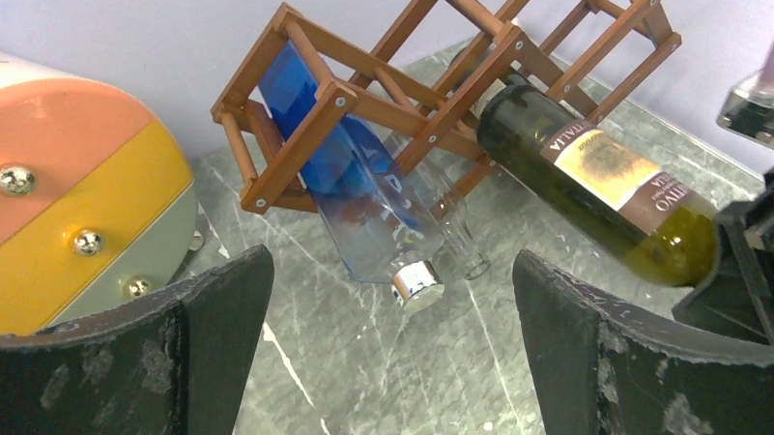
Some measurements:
Q: Is the gripper going to be short of the blue bottle at pixel (383, 226) even after moving 5 centimetres in the direction it points? Yes or no?
A: Yes
Q: how far sideways is the blue bottle at pixel (383, 226) from the tool tip
[centimeters] Answer in a sentence.
A: The sideways correction needed to align the end effector with the blue bottle at pixel (383, 226) is 1.3 centimetres left.
Q: Work out how far left or right the olive-green wine bottle at pixel (618, 197) is from the claw. [centimeters] Answer in a sentence.
A: The lateral shift required before the jaws line up with the olive-green wine bottle at pixel (618, 197) is 15.8 centimetres right.
Q: What advance is still needed to bring the fingertips level with the wine rack at pixel (442, 130), in centimeters? Answer in a sentence.
A: Looking down the gripper's axis, the fingertips are behind the wine rack at pixel (442, 130) by 20.4 centimetres.
Q: Is it a move to the right to line the TCP up with the wine rack at pixel (442, 130)? Yes or no?
A: Yes
Q: Tell me the along-axis distance from the gripper's tips to the olive-green wine bottle at pixel (618, 197). [centimeters] Answer in a sentence.
A: Measured along the approach axis, the fingertips are short of the olive-green wine bottle at pixel (618, 197) by 11.6 centimetres.
